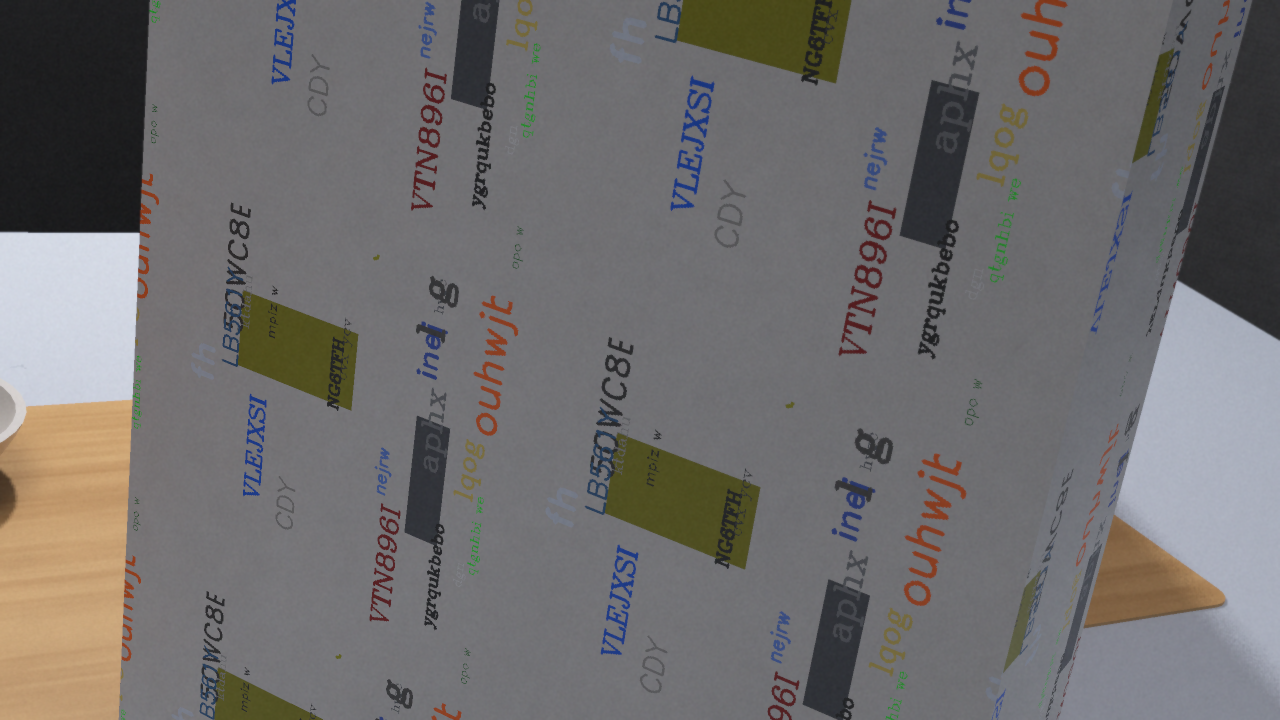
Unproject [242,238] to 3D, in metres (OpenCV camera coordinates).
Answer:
(-0.076, -0.023, 0.354)

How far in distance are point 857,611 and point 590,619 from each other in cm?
5.4

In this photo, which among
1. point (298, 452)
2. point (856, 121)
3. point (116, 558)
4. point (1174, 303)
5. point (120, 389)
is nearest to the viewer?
point (856, 121)

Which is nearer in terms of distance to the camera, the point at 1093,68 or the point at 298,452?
the point at 1093,68

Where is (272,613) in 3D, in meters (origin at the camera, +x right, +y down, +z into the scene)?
(-0.075, 0.052, 0.377)

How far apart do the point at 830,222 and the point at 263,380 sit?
0.128 metres

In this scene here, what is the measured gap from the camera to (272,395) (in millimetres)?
361

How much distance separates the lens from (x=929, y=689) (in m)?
0.304

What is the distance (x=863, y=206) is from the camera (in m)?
0.287

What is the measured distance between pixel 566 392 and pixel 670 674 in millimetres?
54

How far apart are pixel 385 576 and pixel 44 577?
19.9 centimetres

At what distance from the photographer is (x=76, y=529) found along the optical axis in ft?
1.788

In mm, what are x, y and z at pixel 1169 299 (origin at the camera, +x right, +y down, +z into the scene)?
(91, -10, 319)

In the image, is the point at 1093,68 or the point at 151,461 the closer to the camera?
the point at 1093,68

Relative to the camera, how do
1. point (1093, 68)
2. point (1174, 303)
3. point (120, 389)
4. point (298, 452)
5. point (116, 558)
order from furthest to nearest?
point (1174, 303)
point (120, 389)
point (116, 558)
point (298, 452)
point (1093, 68)

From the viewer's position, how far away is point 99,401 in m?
0.628

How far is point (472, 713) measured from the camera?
35.7 cm

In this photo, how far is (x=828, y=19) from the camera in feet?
0.924

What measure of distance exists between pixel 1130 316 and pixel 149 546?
0.210 metres

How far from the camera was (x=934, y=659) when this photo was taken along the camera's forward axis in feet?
0.990

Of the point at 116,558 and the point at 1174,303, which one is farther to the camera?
the point at 1174,303

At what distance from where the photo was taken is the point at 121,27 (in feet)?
3.218
